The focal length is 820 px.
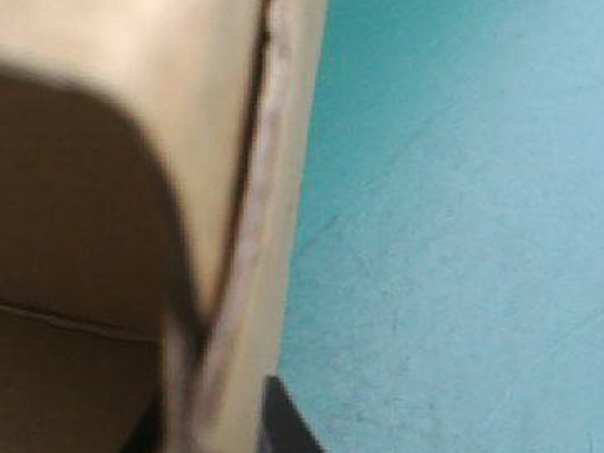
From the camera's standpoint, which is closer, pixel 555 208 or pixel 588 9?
pixel 555 208

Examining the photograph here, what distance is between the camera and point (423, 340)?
0.253 metres

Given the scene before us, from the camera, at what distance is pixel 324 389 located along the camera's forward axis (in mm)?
242

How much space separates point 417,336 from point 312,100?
0.094 meters

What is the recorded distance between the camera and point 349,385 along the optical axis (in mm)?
243

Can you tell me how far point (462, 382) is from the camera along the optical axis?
0.810ft

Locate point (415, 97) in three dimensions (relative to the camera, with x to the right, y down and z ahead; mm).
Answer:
(40, -46, 300)

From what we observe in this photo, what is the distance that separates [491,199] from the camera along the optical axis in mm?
280

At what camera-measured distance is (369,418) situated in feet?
0.783

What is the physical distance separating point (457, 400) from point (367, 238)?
58 millimetres

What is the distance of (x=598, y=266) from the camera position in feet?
0.887

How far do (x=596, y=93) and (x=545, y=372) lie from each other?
4.35 inches

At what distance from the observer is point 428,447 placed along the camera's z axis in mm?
236

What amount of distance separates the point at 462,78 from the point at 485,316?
3.69 inches

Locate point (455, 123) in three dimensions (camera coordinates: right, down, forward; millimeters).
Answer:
(53, -36, 295)

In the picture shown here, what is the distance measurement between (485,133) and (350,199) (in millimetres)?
55

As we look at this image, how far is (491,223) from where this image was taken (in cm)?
27.5

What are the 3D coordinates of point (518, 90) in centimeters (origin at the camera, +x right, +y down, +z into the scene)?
(7.7, -4.9, 30.4)

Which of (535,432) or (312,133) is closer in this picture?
(535,432)

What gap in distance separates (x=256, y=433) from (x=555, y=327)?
0.178 meters
